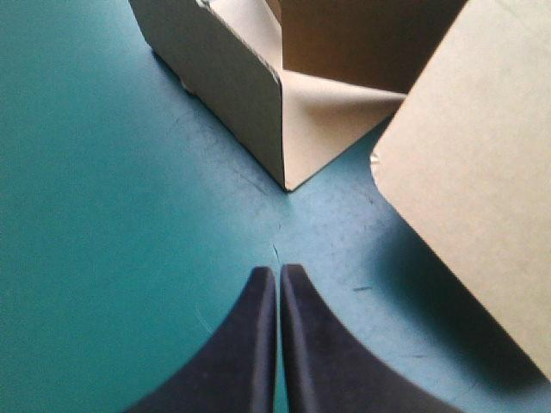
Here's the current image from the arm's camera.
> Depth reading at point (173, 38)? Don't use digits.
two hundred seventy-four millimetres
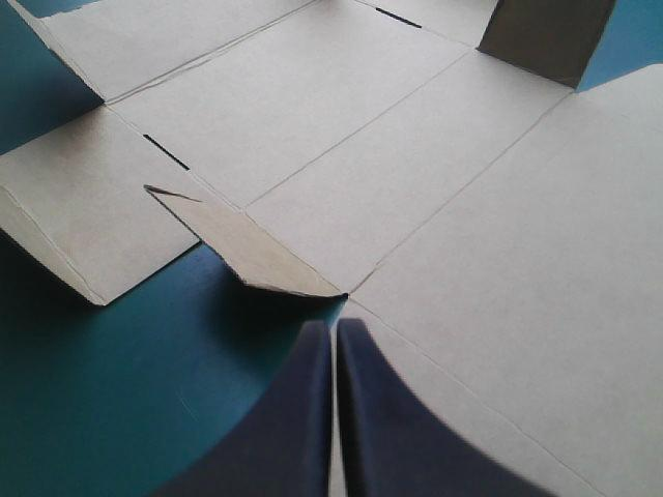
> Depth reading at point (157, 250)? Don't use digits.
three hundred thirty-six millimetres
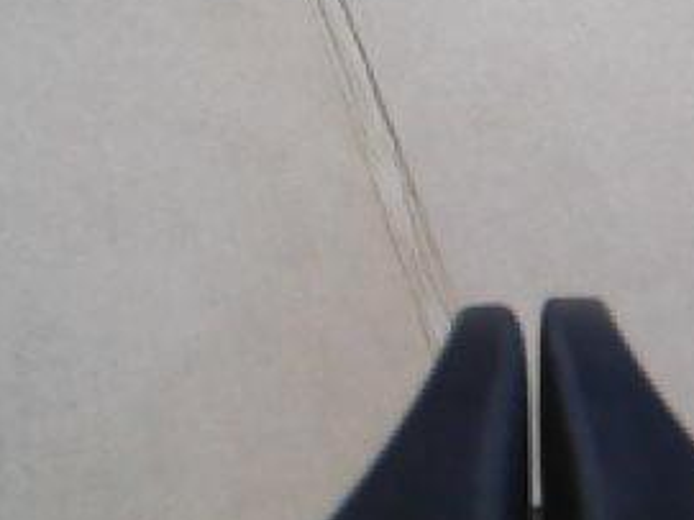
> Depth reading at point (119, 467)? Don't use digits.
two hundred eighty-one millimetres
